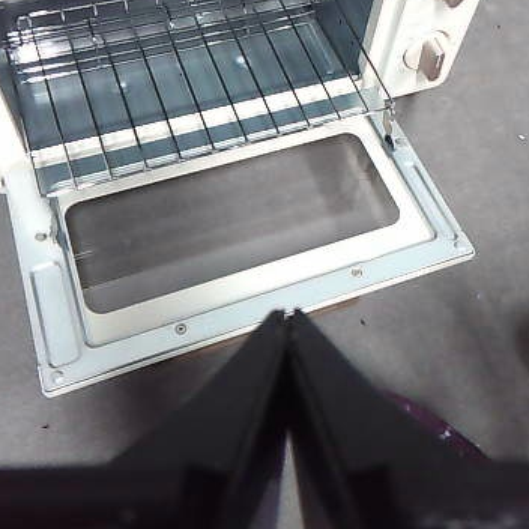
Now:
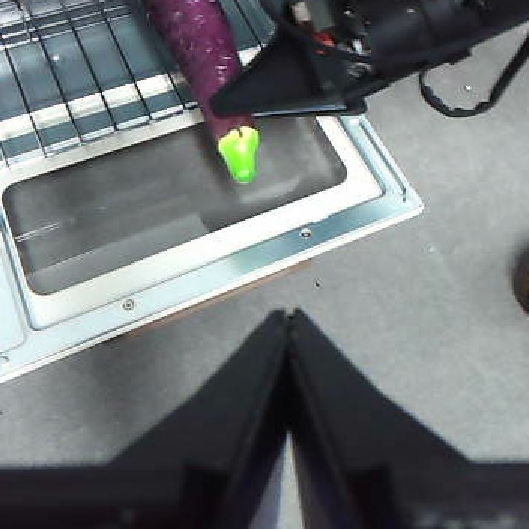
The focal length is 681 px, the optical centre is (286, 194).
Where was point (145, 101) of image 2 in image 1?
[208, 130]
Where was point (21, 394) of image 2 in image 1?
[69, 409]
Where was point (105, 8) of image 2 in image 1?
[176, 39]
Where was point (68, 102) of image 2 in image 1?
[136, 127]
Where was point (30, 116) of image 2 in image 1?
[100, 138]
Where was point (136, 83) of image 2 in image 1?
[201, 113]
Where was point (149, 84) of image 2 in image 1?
[214, 115]
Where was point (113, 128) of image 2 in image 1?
[177, 155]
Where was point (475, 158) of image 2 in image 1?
[526, 208]
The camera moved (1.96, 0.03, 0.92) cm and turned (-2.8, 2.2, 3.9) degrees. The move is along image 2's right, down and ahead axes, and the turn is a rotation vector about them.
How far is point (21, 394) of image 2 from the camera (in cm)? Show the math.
Match in image 1: (69, 409)
Lens distortion: small
Corrected for the turn = (69, 409) rotated by (2.8, -2.2, -3.9) degrees = (57, 390)
Disparity in x = 57 − 21 = 36 px
Pixels from centre = 57 − 286 = -229 px
Depth = (focal length × move right − pixels from centre × move ahead) ÷ disparity = (681 × 1.96 − (-229) × 0.92) ÷ 36 = (1334.76 − (-210.68)) ÷ 36 = 1545.44 ÷ 36 = 42.9 cm
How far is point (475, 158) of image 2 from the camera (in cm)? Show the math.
Match in image 1: (526, 208)
Lens distortion: small
Corrected for the turn = (526, 208) rotated by (2.8, -2.2, -3.9) degrees = (496, 159)
Disparity in x = 496 − 475 = 21 px
Pixels from centre = 496 − 286 = 210 px
Depth = (focal length × move right − pixels from centre × move ahead) ÷ disparity = (681 × 1.96 − 210 × 0.92) ÷ 21 = (1334.76 − 193.2) ÷ 21 = 1141.56 ÷ 21 = 54.4 cm
